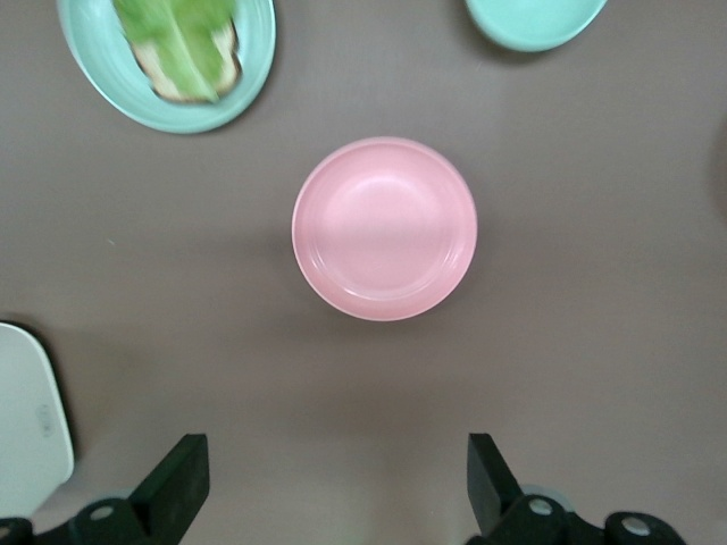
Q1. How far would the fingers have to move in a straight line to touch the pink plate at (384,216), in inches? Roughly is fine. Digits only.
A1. 14

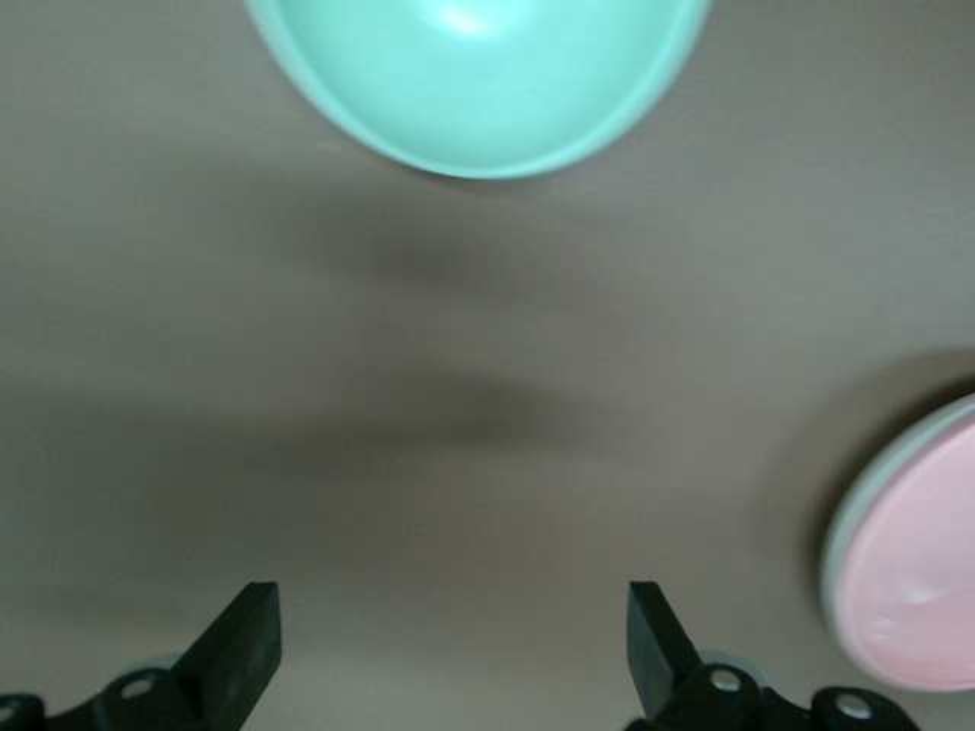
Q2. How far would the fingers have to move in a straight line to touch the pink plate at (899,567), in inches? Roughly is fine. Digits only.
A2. 11

